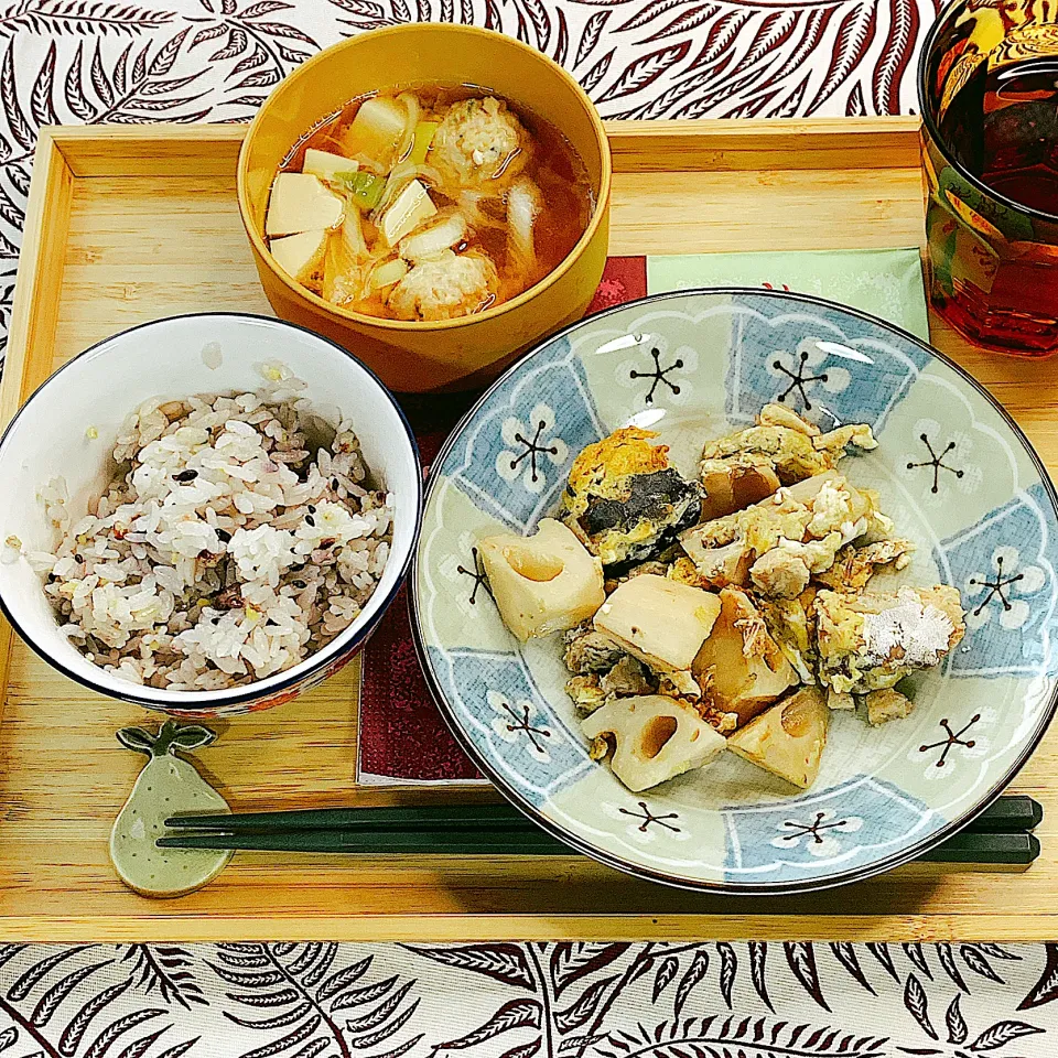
Wider than 0.2 metres? I mean the yellow lacquer soup bowl seen at [427, 66].
=> no
real length of the green ceramic chopstick rest? A rough figure will do.
=> 0.05 metres
Confirm or deny: the green ceramic chopstick rest is wider than 0.06 metres.
=> no
Report the longest visible dimension of the pair of chopsticks. A rough figure will do.
=> 0.22 metres
